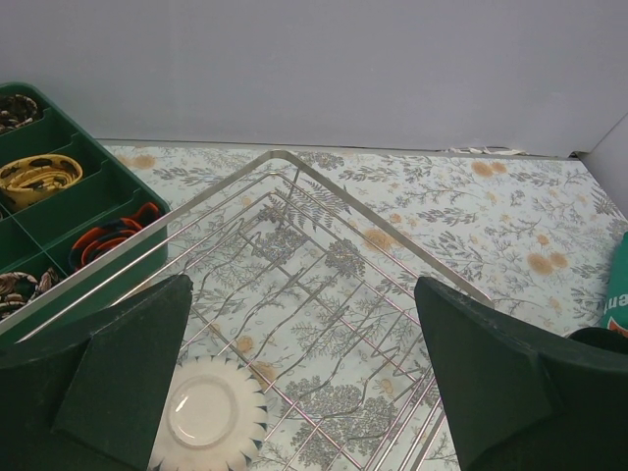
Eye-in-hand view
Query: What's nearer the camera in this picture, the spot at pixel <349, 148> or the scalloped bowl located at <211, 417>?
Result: The nearer one is the scalloped bowl located at <211, 417>.
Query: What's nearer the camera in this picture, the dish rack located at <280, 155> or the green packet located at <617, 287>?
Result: The nearer one is the dish rack.
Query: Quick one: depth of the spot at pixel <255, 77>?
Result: Roughly 553 millimetres from the viewpoint.
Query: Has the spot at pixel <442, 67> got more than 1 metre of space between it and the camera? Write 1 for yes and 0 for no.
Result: 0
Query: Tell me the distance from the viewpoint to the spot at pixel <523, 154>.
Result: Approximately 770 millimetres.
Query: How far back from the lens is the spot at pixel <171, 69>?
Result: The spot at pixel <171, 69> sits about 521 millimetres away.
